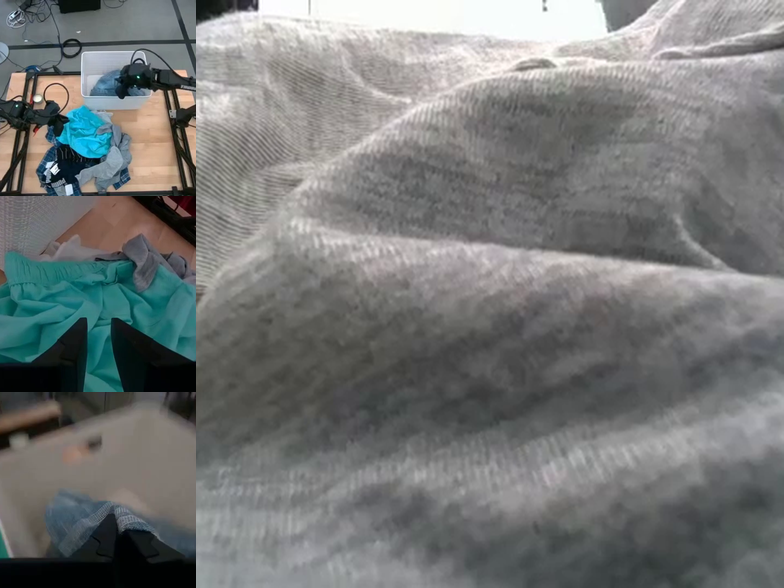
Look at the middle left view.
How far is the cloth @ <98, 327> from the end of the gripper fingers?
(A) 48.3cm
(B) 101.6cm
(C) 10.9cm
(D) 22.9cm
C
